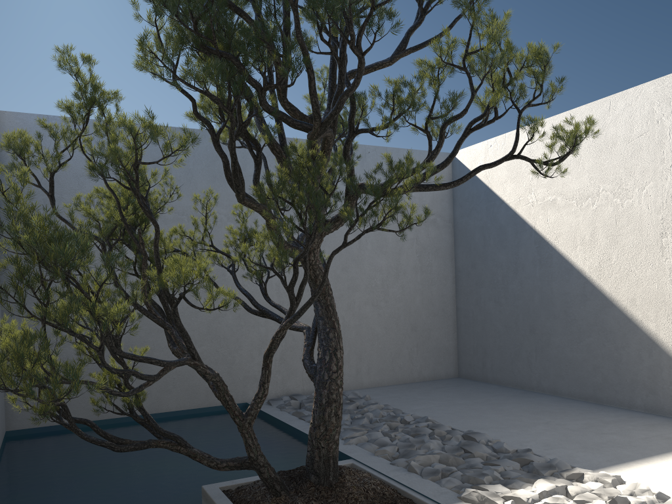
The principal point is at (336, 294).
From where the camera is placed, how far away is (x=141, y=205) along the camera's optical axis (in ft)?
7.18

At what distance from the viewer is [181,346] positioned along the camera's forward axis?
2707mm

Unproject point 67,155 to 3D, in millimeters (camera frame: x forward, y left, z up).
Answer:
(5211, 2413, 1241)

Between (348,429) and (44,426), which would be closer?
(348,429)

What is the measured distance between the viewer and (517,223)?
6.16 metres

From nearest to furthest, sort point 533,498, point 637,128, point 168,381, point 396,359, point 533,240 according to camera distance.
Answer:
point 533,498 < point 637,128 < point 168,381 < point 533,240 < point 396,359

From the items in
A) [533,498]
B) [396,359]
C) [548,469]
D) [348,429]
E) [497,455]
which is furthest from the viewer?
[396,359]

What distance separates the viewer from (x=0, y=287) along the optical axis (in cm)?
165

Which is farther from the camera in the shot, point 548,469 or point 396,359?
point 396,359

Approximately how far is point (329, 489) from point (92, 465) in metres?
1.97

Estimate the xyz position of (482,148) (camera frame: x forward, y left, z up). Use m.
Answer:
(6.61, -1.67, 1.66)

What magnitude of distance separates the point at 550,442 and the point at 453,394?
194 cm

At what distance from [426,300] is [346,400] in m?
1.86

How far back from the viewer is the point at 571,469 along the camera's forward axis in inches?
134

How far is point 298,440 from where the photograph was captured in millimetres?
4564

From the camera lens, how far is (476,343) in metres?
6.82

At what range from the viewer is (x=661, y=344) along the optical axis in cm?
476

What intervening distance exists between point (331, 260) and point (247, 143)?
765mm

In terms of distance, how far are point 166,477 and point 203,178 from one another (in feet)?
10.1

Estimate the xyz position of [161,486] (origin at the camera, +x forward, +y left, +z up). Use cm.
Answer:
(356, 107, -118)

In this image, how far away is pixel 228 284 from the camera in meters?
5.86

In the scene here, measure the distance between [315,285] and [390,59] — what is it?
1198 mm

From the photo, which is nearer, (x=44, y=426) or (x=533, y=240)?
(x=44, y=426)
